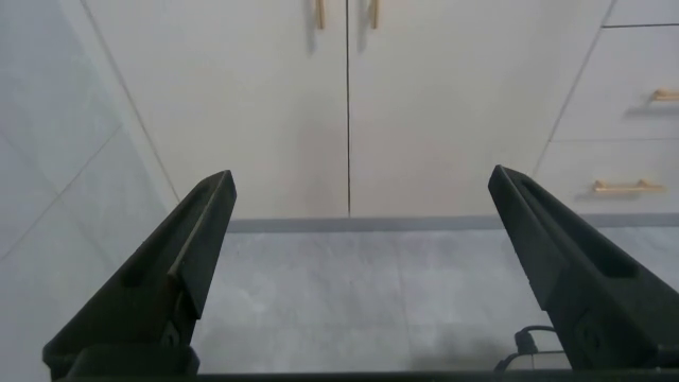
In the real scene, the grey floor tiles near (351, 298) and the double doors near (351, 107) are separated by 473 millimeters, point to point.
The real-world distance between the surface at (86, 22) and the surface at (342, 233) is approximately 732 millimeters.
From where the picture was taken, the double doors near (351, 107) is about 655 millimeters away.
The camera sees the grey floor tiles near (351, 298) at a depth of 861 millimeters.
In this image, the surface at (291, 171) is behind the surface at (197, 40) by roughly 207 millimeters.
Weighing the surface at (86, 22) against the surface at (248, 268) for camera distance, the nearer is the surface at (86, 22).
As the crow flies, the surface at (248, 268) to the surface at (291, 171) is 331 millimeters.
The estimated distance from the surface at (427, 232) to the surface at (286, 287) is 423 millimeters.
